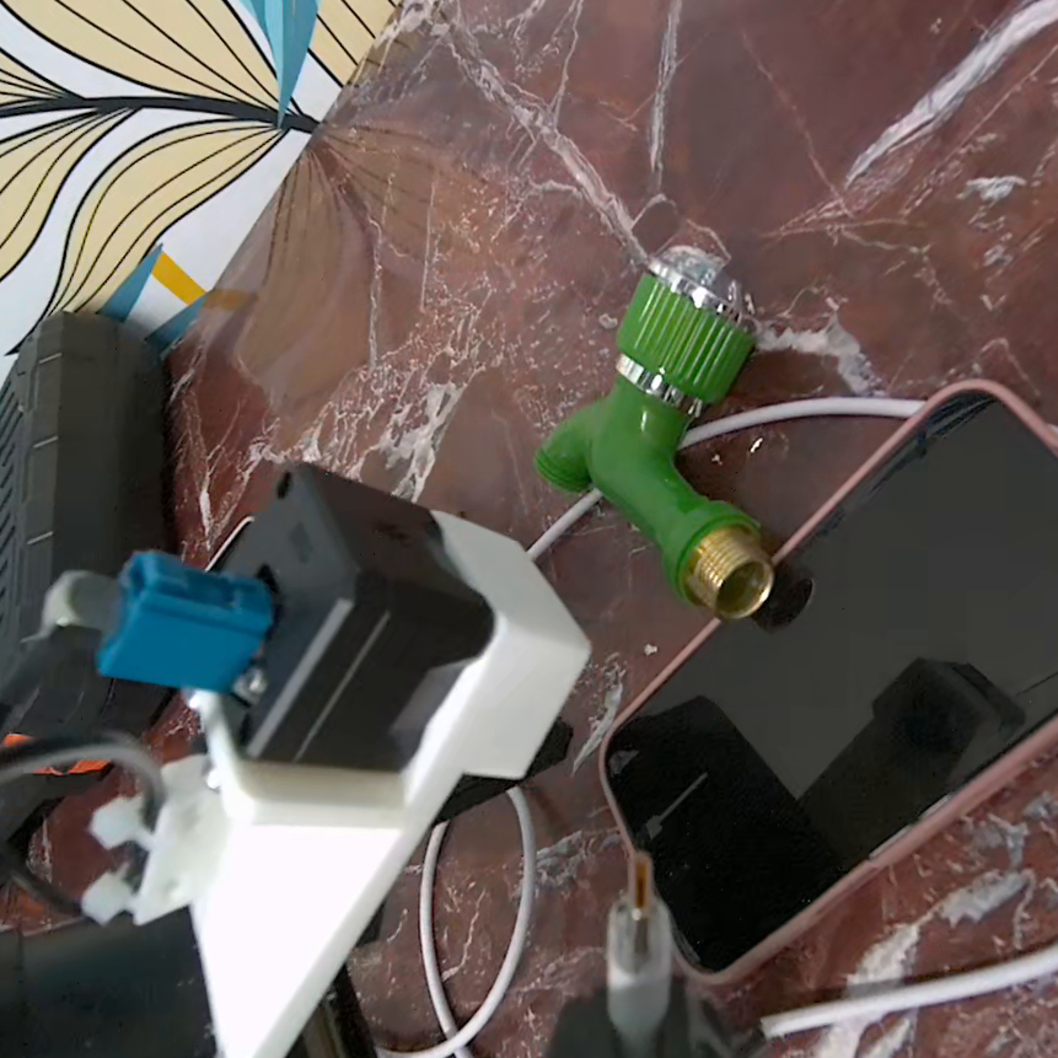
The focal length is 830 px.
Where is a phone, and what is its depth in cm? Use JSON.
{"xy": [976, 602], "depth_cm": 18.9}
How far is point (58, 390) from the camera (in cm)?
51.2
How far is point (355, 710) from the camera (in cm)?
11.9
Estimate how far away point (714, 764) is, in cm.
22.6
